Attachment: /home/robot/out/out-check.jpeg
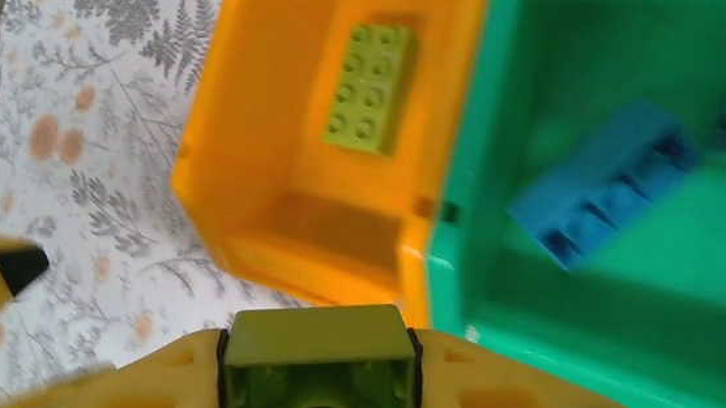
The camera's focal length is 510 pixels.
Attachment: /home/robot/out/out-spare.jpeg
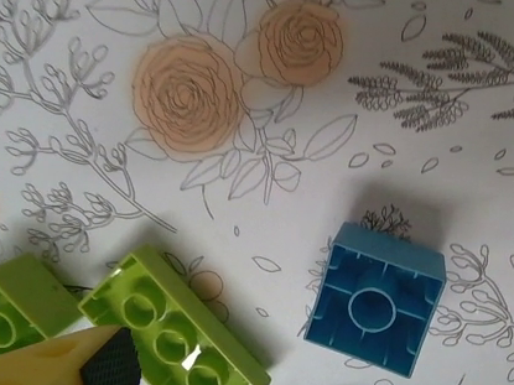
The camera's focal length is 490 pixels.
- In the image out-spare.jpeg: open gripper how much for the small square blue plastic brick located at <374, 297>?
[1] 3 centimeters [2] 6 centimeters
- 1
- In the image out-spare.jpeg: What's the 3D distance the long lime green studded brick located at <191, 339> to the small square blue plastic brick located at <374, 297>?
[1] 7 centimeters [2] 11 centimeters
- 1
